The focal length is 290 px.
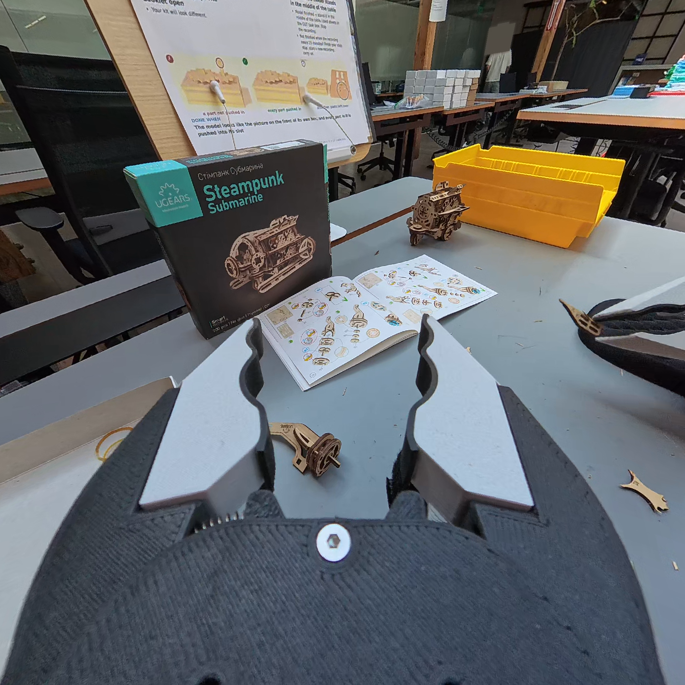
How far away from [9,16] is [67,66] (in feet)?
10.90

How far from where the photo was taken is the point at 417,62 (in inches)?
148.54

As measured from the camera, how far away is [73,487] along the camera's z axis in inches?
8.51

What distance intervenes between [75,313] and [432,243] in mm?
552

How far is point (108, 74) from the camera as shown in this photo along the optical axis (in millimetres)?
790

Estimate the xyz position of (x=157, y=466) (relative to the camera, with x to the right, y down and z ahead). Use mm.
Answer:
(-43, 29, 67)

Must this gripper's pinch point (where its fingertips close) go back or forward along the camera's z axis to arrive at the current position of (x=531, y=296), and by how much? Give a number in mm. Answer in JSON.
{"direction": "forward", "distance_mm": 241}

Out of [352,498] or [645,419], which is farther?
[645,419]

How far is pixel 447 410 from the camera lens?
0.265 feet

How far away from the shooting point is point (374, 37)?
464.1cm

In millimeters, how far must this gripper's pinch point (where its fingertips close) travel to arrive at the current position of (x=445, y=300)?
269

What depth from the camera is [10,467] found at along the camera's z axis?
21.7 cm

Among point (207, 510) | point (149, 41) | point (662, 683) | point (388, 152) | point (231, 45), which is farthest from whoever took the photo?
point (388, 152)

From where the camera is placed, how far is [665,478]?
21.7 cm

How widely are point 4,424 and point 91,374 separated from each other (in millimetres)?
71

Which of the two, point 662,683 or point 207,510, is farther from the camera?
point 207,510

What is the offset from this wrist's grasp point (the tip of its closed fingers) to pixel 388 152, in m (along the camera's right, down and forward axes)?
(0.656, -2.682, 3.926)

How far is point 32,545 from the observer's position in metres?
0.19

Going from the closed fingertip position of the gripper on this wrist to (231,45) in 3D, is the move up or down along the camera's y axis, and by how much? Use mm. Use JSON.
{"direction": "up", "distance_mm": 323}

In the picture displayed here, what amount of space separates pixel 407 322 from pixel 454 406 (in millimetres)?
279

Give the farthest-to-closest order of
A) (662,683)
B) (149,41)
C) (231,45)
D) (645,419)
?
(231,45), (149,41), (645,419), (662,683)

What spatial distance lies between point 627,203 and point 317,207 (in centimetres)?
204.4

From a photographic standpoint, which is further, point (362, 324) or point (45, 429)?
point (362, 324)

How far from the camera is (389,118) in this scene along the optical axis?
214.0cm

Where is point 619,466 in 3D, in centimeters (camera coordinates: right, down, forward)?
(21.6, 9.6, 22.4)

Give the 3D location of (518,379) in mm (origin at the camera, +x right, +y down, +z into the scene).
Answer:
(177, 37, 289)

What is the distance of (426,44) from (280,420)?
17.049ft
